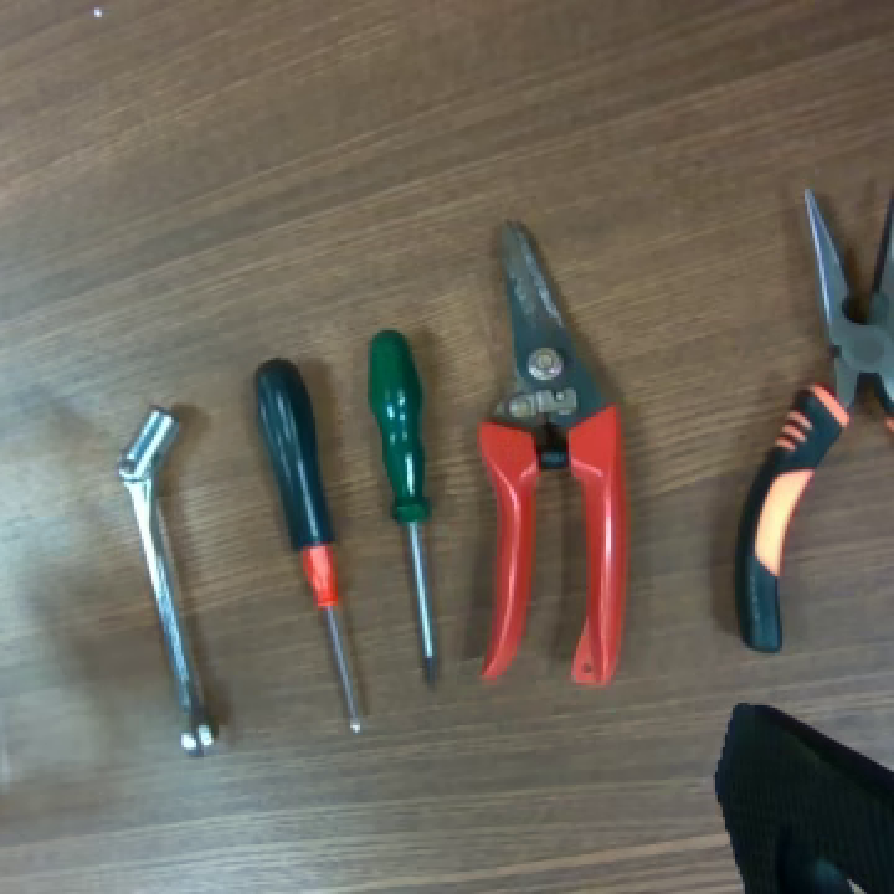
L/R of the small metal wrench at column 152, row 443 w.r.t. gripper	left
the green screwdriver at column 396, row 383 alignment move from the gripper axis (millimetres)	right: 23, then down: 35
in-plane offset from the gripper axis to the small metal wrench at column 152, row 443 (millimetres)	left: 76, then down: 68
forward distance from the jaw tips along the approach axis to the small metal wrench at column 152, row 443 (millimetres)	235
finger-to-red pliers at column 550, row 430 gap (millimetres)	222
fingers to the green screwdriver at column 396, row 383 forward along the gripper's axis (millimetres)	217
